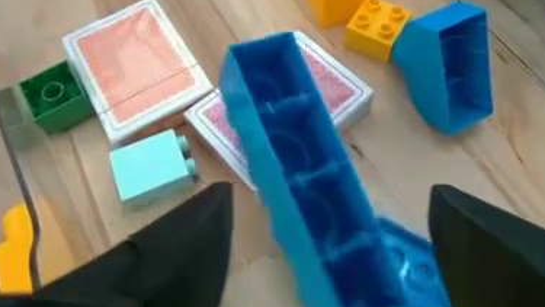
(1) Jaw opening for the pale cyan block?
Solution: 4.2 cm
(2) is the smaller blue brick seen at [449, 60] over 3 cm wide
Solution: Yes
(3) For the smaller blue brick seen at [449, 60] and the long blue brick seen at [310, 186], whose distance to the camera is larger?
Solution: The smaller blue brick
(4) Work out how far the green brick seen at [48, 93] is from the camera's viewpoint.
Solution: 28.7 cm
